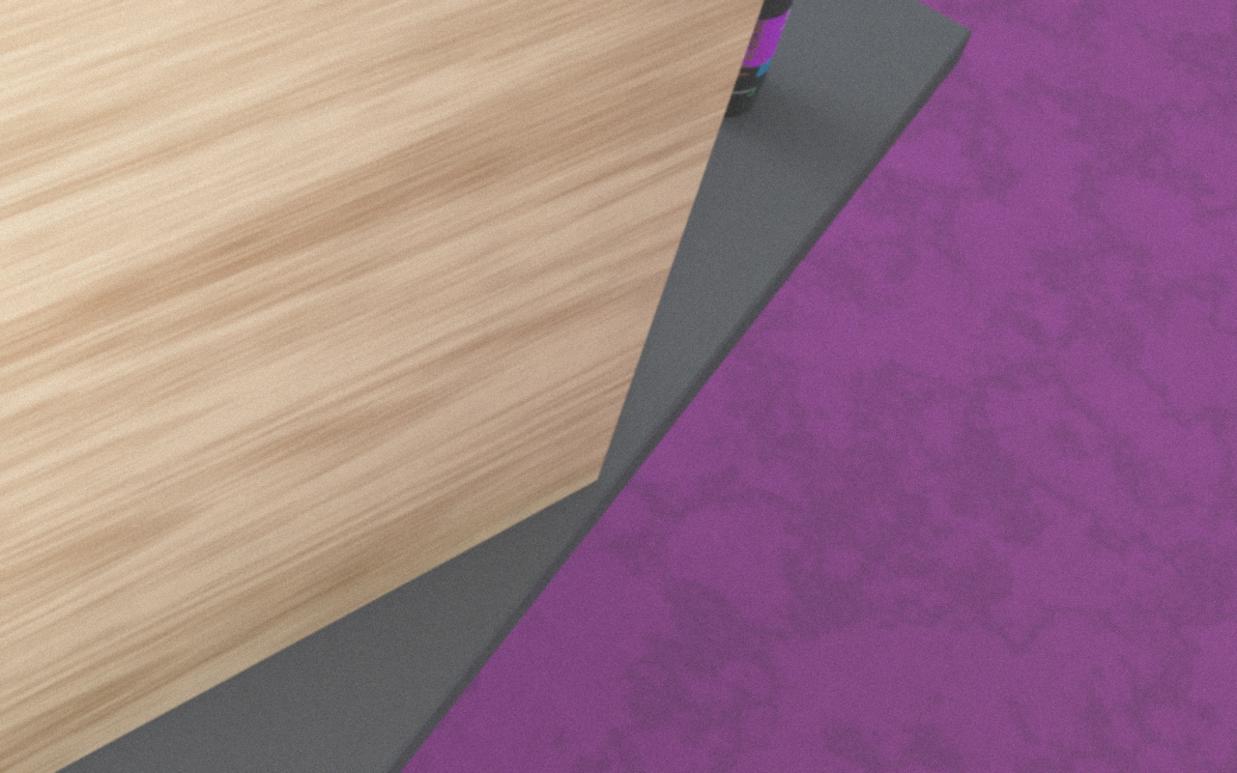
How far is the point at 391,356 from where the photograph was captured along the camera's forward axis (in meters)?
0.73

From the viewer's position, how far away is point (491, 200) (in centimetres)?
69.7

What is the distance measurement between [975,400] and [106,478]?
131.7cm

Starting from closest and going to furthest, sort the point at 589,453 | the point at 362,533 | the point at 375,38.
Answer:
1. the point at 375,38
2. the point at 362,533
3. the point at 589,453

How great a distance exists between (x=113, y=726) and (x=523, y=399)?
21.6 centimetres

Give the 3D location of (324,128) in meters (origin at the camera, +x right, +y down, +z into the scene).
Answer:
(-0.090, -0.078, 0.602)

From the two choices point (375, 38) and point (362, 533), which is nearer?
point (375, 38)

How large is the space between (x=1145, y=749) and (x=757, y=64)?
2.777 ft

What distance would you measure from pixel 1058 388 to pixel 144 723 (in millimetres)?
1258

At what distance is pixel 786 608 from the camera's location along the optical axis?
5.560 feet

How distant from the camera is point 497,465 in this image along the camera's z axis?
2.849ft

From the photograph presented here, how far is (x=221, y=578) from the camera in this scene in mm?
779

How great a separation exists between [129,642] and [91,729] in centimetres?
5.8

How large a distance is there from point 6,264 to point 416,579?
14.91 inches

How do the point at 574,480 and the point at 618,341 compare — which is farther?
the point at 574,480

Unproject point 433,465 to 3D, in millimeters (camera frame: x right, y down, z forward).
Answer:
(-77, 33, 827)

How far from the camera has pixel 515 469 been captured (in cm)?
88.4

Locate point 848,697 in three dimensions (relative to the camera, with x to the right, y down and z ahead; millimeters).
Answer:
(193, 260, 1654)

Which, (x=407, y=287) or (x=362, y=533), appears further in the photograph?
(x=362, y=533)

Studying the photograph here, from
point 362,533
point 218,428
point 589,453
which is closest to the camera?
point 218,428

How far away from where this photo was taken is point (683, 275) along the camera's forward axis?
1049mm

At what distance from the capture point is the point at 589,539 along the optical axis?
1.70 meters

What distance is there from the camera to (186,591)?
76.8cm
